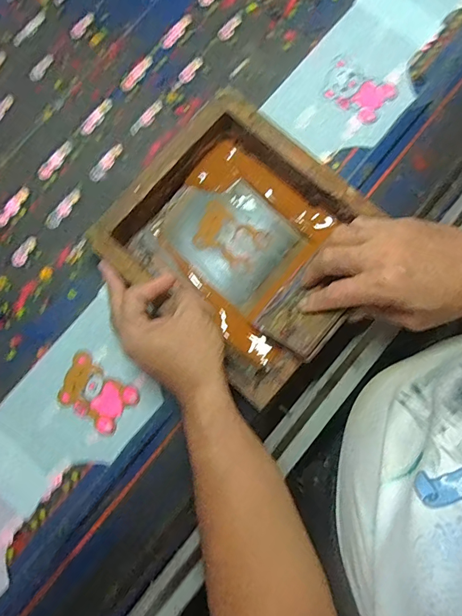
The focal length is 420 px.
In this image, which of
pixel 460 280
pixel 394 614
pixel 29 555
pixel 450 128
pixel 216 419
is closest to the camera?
pixel 394 614

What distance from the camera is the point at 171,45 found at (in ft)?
1.77

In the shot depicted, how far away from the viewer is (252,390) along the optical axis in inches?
16.42

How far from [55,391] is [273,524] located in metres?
0.28

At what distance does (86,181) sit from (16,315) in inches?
7.11

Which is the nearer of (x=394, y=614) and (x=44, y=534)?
(x=394, y=614)

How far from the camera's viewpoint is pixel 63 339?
48.2cm

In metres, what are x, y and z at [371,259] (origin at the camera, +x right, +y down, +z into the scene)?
(0.120, -0.042, 0.359)

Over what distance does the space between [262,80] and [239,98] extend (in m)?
0.09

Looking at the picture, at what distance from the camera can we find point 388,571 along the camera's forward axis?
0.27m

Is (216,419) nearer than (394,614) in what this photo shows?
No

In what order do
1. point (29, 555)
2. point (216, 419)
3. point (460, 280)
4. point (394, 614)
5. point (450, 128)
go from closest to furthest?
point (394, 614) < point (460, 280) < point (216, 419) < point (29, 555) < point (450, 128)

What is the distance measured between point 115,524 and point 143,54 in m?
0.58

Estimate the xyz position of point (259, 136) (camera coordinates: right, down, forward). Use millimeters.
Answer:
(31, -190, 462)

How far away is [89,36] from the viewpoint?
0.55 meters

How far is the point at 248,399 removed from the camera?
41.6 cm

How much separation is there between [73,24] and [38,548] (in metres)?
0.63

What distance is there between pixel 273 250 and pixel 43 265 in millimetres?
273

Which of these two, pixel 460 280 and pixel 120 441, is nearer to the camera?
pixel 460 280

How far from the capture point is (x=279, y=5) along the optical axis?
54.1 cm

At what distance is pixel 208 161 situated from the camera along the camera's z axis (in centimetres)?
50.2

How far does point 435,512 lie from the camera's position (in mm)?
267

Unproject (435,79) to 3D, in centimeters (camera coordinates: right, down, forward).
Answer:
(25.3, -28.3, 51.8)
